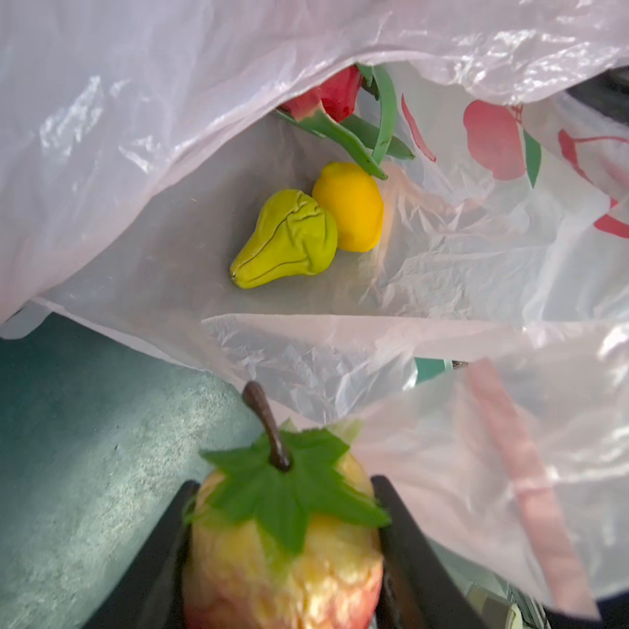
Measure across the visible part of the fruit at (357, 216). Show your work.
Actual span ≈ 8.0 cm
Opposite edges: (331, 163), (373, 247)
Span in the image = √((373 − 331)² + (247 − 163)²) = 94 px
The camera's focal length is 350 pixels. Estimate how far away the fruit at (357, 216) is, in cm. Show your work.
Depth = focal length × actual span ÷ span in the image = 350 × 8.0 ÷ 94 = 29.8 cm
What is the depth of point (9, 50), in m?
0.071
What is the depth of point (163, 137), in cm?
8.6
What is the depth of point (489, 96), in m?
0.119
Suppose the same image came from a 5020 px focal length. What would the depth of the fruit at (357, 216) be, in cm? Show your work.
Depth = focal length × actual span ÷ span in the image = 5020 × 8.0 ÷ 94 = 427.2 cm
